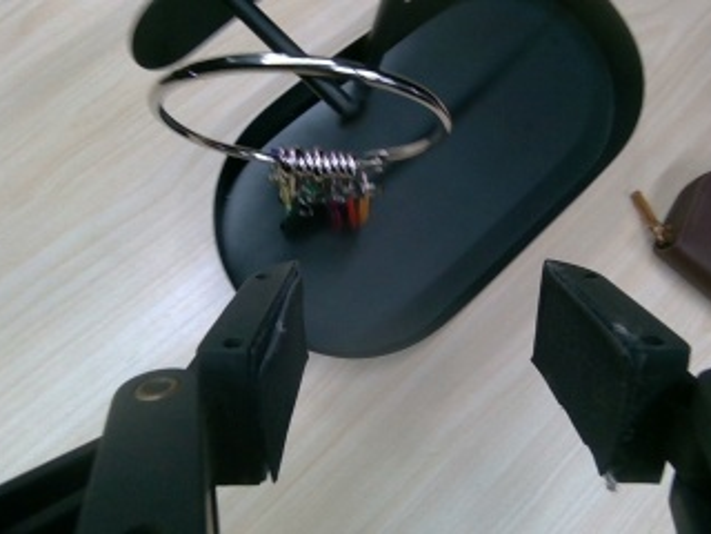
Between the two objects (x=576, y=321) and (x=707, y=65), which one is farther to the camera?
(x=707, y=65)

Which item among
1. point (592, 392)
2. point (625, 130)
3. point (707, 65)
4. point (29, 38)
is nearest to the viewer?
point (592, 392)

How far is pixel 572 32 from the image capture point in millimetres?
323

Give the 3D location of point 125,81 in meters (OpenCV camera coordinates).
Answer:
(-0.133, -0.108, 0.285)

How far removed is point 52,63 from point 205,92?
3.36 inches

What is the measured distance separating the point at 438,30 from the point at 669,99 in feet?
0.571

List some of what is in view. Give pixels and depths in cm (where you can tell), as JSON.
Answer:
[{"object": "key ring", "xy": [301, 105]}, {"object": "tray", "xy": [527, 123], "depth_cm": 31.1}]

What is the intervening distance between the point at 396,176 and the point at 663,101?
20.5 cm

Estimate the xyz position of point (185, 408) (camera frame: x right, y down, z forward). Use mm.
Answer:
(-22, 19, 65)

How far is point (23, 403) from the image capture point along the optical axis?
258 millimetres

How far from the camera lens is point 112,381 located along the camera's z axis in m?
0.265

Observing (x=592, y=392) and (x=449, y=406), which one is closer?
(x=592, y=392)

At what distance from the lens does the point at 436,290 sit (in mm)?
292

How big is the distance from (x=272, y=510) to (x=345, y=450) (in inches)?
1.99

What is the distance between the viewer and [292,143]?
0.951 ft

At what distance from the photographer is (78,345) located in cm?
26.5

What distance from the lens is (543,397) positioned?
0.293m

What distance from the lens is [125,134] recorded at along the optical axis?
281 millimetres
